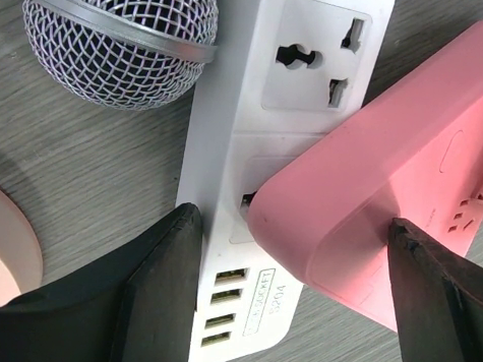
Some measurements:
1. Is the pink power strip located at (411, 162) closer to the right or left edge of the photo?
right
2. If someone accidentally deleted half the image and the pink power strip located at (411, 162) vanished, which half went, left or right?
right
